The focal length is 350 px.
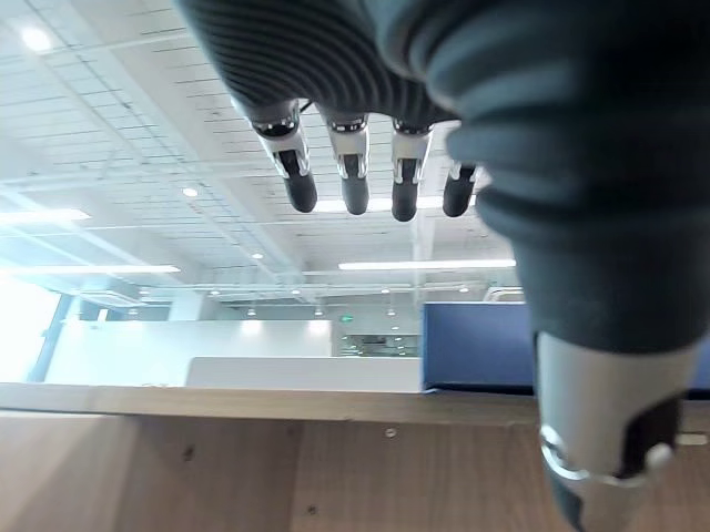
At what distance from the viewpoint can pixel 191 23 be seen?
0.076 m

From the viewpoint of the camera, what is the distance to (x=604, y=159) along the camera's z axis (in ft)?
0.156

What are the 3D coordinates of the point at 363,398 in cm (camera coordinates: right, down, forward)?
(0.0, 6.7, 20.6)

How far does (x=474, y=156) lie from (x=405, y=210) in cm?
14.6

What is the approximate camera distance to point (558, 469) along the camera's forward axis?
0.070 metres

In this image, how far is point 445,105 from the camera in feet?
0.225

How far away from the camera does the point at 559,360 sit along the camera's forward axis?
0.209ft

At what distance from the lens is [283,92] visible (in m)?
0.093

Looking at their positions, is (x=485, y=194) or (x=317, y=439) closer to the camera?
(x=485, y=194)

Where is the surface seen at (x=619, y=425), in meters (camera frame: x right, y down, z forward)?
(0.044, 0.024, 0.060)

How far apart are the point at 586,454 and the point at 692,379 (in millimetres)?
206

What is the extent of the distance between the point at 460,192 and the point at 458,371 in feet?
0.331

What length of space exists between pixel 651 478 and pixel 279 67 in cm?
11.6

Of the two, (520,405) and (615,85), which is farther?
(520,405)

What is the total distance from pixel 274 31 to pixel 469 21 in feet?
0.147

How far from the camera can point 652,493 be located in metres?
0.404

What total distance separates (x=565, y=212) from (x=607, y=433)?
4.1cm

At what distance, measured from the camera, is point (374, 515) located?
44.4cm

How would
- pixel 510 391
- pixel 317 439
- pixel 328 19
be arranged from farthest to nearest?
pixel 317 439
pixel 510 391
pixel 328 19

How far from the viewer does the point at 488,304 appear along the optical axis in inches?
8.86

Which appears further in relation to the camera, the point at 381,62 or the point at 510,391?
the point at 510,391

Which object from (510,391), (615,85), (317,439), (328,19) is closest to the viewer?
(615,85)

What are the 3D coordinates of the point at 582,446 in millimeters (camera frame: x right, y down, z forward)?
(41, 30, 65)
